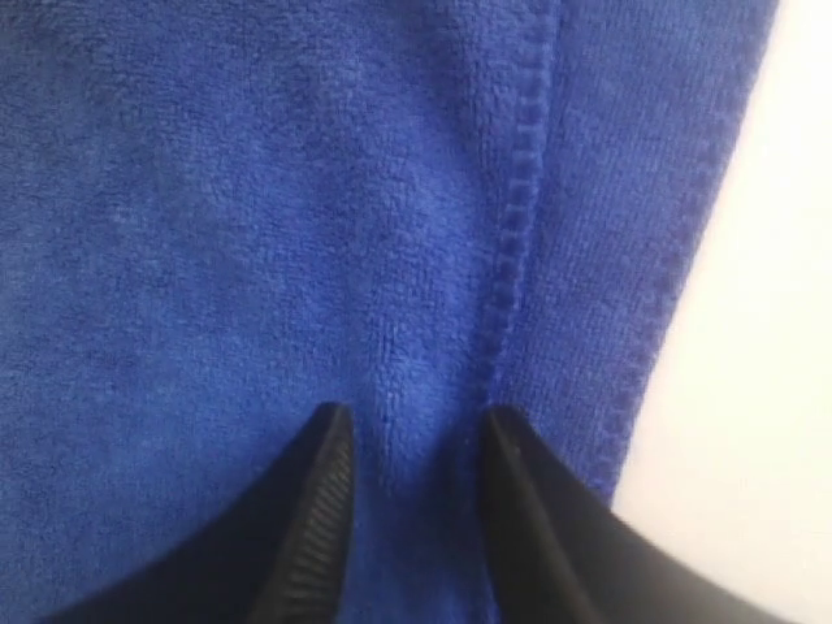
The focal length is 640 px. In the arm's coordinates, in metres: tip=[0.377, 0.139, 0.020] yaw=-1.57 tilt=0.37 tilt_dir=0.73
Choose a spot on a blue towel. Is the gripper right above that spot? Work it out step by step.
Blue towel: at (420, 213)
Where the gripper would land: (411, 453)
Offset right in the picture ≈ 0.001 m
Offset up in the picture ≈ 0.044 m
Picture right, in the arm's axes = (cos(yaw), sin(yaw)) = (cos(-1.57), sin(-1.57)) = (0.001, -1.000)
Picture up, in the arm's axes = (-sin(yaw), cos(yaw)) = (1.000, 0.001)
Move = offset right × picture right + offset up × picture up = 0.001 × (0.001, -1.000) + 0.044 × (1.000, 0.001) = (0.044, -0.001) m
New position = tip + move = (0.377, 0.139) + (0.044, -0.001) = (0.421, 0.138) m
Length of the move = √(0.044² + (-0.001)²) = 0.044 m
Lined up (within 0.02 m)? 0.044 ≥ 0.02, so no
